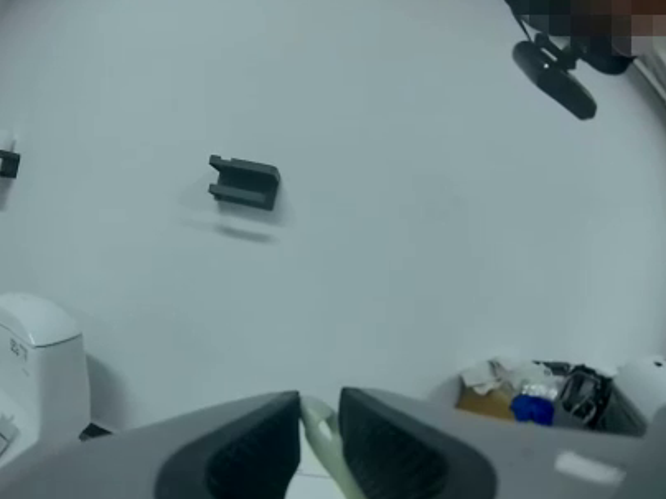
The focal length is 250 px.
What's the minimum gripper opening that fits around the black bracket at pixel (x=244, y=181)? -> 108 millimeters
